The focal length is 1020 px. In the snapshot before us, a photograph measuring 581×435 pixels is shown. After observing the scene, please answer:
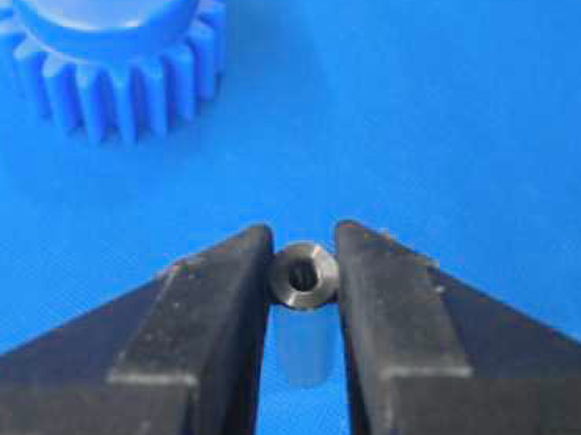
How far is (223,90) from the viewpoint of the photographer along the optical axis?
315 mm

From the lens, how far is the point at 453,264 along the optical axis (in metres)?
0.291

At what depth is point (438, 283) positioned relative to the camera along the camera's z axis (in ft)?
0.389

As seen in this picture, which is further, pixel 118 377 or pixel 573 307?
pixel 573 307

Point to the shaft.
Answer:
[305, 333]

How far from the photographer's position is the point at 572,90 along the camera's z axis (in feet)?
1.058

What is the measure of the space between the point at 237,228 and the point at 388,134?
0.185 ft

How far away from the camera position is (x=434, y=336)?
0.098 metres

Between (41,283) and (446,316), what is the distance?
0.196 m

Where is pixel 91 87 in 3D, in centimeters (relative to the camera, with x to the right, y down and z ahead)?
(-5.5, -3.6, 28.1)

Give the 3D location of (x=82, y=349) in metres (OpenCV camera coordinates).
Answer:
(-0.019, 0.012, 0.096)

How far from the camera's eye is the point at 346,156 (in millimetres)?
307

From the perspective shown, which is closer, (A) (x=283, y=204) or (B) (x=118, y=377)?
(B) (x=118, y=377)

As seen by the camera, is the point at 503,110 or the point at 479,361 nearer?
the point at 479,361

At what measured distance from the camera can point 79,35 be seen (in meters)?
0.271

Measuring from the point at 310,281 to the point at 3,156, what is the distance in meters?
0.167

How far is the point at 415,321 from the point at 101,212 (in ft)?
0.661

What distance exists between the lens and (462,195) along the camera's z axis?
0.302 meters
